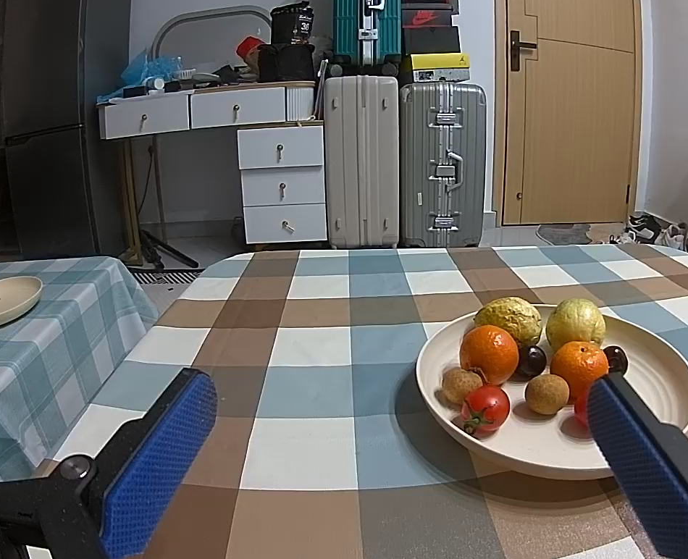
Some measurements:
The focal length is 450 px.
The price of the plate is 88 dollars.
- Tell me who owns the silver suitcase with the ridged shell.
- I can't tell from the photo who owns the silver suitcase.
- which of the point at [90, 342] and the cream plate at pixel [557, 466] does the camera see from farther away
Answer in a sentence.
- The point at [90, 342] is farther.
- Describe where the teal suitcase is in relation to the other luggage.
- The teal suitcase is on top of the pale upright suitcase, next to a stack of boxes.
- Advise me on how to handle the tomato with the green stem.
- Grip it gently to avoid squashing it.
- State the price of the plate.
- The plate's price is 88 dollars.
